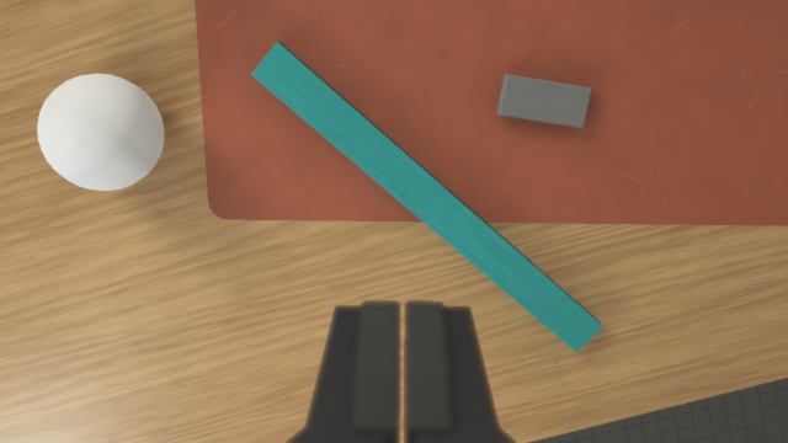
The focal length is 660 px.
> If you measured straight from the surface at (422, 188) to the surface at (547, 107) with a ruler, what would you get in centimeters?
9.0
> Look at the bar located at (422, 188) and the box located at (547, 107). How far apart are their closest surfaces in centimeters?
5.5
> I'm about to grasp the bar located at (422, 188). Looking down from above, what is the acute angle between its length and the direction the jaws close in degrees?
41
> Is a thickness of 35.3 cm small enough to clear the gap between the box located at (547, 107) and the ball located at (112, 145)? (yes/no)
no
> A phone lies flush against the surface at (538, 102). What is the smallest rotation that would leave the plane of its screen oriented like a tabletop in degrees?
0
